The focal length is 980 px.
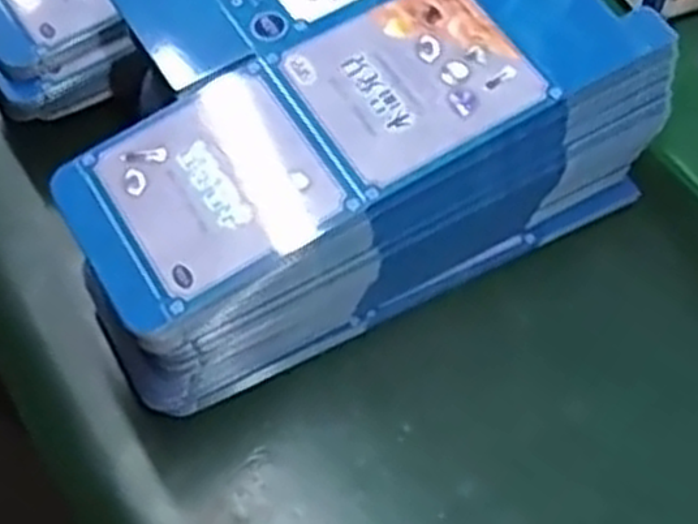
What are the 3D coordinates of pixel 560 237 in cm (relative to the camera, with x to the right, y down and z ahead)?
(9.9, -1.1, 46.0)

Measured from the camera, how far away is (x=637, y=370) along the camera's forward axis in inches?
16.99

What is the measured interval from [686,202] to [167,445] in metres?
0.269

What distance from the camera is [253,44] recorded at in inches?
15.24

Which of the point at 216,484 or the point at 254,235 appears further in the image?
the point at 216,484

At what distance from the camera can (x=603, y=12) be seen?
1.274ft

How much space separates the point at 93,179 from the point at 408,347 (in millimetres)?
155

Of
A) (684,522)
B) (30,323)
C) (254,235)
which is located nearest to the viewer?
(254,235)

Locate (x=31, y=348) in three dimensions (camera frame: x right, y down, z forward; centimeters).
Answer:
(-14.0, 3.8, 43.4)

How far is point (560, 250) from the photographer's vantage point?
45.8 cm

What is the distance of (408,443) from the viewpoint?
0.415 metres

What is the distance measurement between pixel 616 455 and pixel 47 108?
0.298 meters

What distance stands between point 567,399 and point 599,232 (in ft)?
0.286

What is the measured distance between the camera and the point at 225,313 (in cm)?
35.9

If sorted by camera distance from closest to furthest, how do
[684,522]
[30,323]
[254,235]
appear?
1. [254,235]
2. [684,522]
3. [30,323]

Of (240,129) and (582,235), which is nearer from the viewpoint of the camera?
(240,129)

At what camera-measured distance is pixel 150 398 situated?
39.6 centimetres

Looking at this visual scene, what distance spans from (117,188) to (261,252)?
6.2 cm

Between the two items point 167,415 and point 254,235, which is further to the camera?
point 167,415

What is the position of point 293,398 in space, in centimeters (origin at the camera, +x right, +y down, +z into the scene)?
(-2.4, 5.9, 42.5)

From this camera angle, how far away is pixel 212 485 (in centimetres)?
40.4

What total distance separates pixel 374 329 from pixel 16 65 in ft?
0.655

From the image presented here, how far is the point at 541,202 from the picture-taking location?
436 mm
